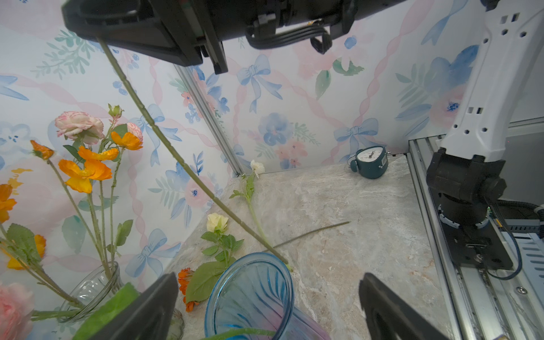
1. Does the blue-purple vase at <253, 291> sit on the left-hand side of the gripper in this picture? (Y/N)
Y
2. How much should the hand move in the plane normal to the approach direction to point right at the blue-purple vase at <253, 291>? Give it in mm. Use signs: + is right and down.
[-19, 141]
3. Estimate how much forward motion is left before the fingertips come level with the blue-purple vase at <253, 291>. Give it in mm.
87
